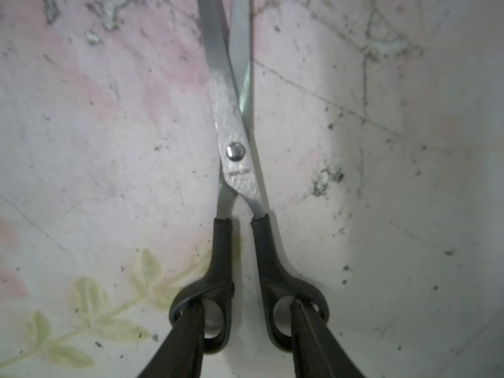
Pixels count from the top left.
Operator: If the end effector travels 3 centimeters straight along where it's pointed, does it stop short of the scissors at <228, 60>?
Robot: No.
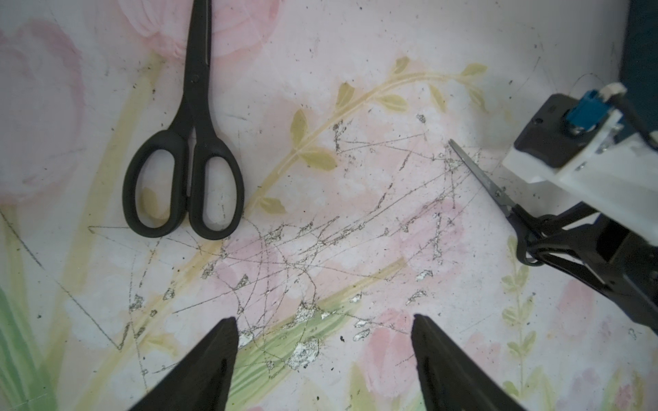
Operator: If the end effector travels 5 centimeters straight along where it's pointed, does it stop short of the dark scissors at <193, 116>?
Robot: Yes.
